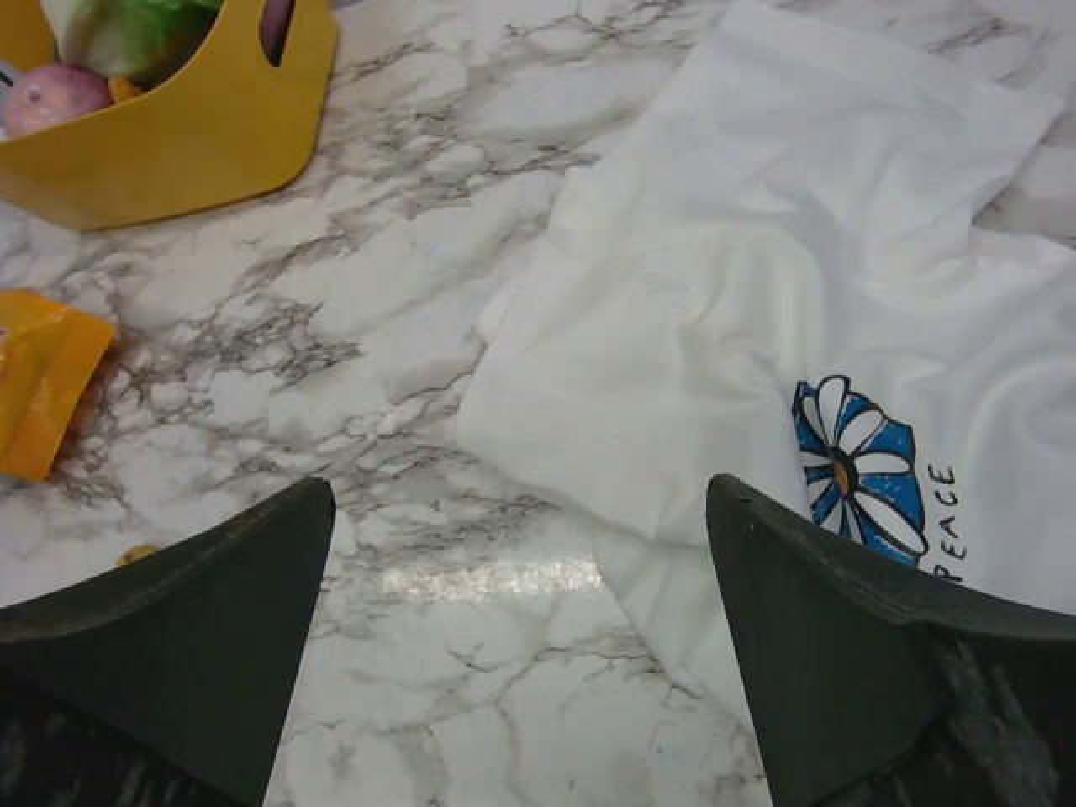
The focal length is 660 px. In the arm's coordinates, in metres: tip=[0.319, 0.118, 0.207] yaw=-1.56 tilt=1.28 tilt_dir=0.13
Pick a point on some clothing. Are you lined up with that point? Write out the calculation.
Clothing: pixel (706, 320)
Going straight down, the gripper lands at: (665, 585)
Offset right in the image ≈ 0.035 m
Offset up in the image ≈ 0.110 m
Image right, in the arm's axes = (cos(yaw), sin(yaw)) = (cos(-1.56), sin(-1.56)) = (0.011, -1.000)
Image up, in the arm's axes = (-sin(yaw), cos(yaw)) = (1.000, 0.011)
Move = offset right × image right + offset up × image up = 0.035 × (0.011, -1.000) + 0.110 × (1.000, 0.011) = (0.110, -0.034) m
Goal = tip + move = (0.319, 0.118) + (0.110, -0.034) = (0.429, 0.084) m
Distance to move = √(0.110² + (-0.034)²) = 0.115 m
Lined up (within 0.02 m)? 0.115 ≥ 0.02, so no
